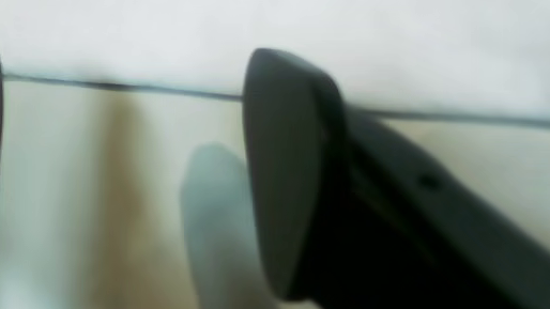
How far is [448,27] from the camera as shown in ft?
0.449

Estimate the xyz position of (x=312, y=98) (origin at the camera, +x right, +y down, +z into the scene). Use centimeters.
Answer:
(0.5, -0.8, 9.1)

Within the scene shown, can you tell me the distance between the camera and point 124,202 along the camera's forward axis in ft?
0.637

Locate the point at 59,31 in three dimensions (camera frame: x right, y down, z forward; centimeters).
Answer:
(-8.1, -4.7, 20.9)

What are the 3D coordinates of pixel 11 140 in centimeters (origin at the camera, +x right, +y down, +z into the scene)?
(-11.1, -0.5, 23.2)

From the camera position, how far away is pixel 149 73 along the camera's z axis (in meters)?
0.184

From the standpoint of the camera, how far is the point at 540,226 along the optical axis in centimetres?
13.1

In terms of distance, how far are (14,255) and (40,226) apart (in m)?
0.024

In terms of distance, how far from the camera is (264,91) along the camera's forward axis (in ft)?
0.364

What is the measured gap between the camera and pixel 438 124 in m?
0.139

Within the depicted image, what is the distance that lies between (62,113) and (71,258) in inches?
2.17

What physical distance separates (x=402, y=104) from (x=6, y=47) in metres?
0.167

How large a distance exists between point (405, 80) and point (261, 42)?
39 millimetres

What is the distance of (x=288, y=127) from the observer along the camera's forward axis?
0.100 metres

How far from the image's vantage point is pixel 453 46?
0.137 m

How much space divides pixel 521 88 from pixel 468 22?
1.7cm

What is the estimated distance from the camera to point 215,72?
0.170 metres
